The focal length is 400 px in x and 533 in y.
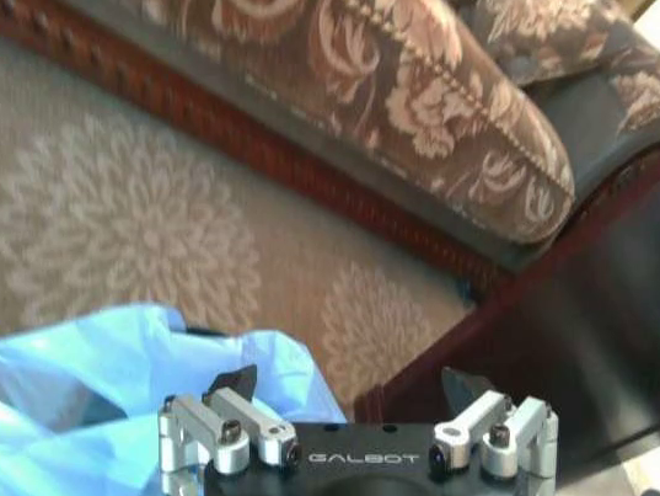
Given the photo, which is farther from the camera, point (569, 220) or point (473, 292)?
point (473, 292)

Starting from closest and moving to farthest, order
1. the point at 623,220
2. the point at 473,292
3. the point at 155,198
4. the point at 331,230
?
1. the point at 623,220
2. the point at 155,198
3. the point at 331,230
4. the point at 473,292

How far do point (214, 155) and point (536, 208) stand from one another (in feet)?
2.579

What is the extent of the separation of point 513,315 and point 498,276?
0.663 metres

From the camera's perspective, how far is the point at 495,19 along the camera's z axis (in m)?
1.151

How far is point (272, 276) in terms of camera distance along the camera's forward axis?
87.6 cm

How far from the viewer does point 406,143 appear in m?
0.778

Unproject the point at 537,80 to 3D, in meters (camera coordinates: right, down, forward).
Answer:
(0.574, -0.347, 1.095)

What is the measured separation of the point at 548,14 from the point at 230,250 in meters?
0.979

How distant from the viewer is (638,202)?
520 mm

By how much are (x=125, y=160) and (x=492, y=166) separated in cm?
75.8

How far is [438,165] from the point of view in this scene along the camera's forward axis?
827 millimetres

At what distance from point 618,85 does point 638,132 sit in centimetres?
11.1

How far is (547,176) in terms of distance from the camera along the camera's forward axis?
3.117 ft

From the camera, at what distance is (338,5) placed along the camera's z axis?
61.8cm

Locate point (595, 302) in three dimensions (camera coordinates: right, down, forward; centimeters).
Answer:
(42.1, 6.4, 62.8)

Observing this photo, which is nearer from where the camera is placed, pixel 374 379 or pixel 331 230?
pixel 374 379

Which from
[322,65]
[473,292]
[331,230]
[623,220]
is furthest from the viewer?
[473,292]

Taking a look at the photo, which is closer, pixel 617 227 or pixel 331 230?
pixel 617 227

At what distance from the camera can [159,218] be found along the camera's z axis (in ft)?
2.507

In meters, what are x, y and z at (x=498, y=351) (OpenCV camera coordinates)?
(0.287, 0.132, 0.678)

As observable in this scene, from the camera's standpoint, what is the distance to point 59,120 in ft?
2.376

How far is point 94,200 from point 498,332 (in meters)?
0.712
